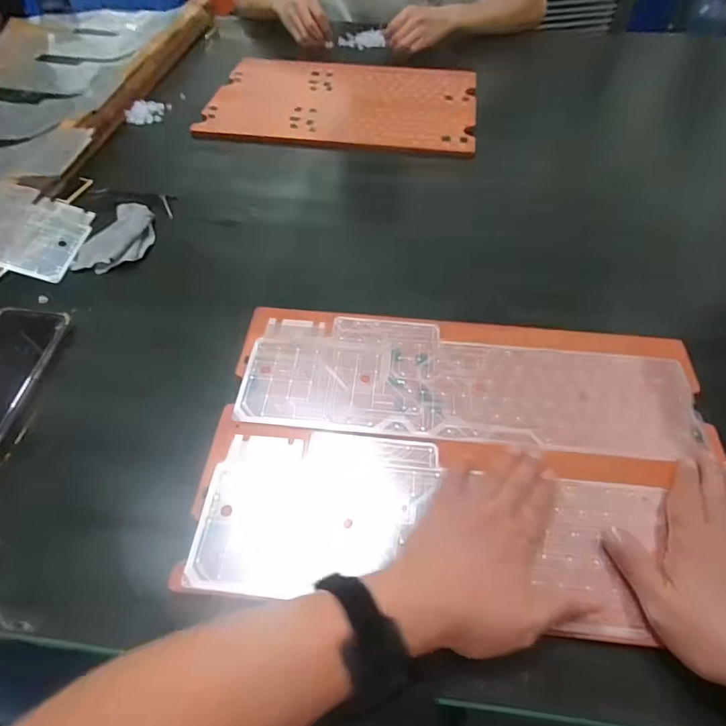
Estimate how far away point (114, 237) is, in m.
0.59
